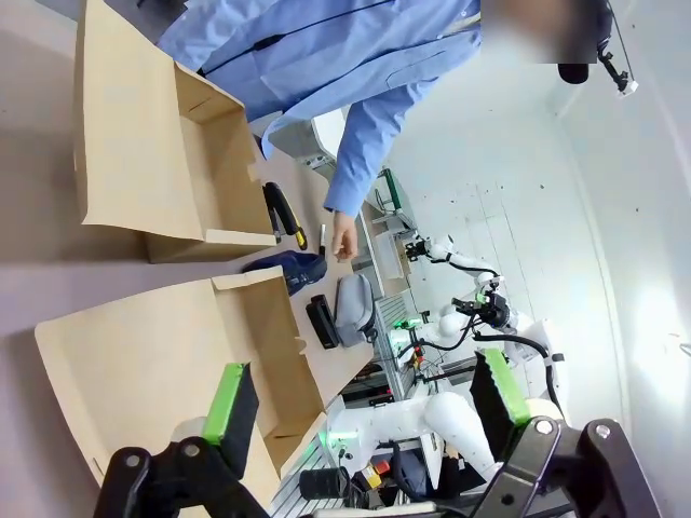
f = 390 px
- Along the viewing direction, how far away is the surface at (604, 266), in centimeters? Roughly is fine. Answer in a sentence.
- Seen from the camera, the surface at (604, 266) lies at a depth of 302 cm.
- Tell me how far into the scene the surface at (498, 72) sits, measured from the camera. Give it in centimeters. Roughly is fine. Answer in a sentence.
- The estimated depth of the surface at (498, 72) from the camera is 269 cm.
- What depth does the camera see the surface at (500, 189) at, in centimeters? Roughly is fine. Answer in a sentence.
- The depth at the surface at (500, 189) is 328 cm.
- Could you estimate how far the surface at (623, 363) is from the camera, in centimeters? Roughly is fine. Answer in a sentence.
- The estimated depth of the surface at (623, 363) from the camera is 294 cm.
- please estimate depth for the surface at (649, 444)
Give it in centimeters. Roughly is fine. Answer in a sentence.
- From the lens, the surface at (649, 444) is about 251 cm away.
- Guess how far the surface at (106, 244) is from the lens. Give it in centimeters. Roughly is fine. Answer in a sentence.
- Measured from the camera, the surface at (106, 244) is 36 cm away.
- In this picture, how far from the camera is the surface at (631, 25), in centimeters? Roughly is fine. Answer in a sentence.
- The camera sees the surface at (631, 25) at a depth of 169 cm.
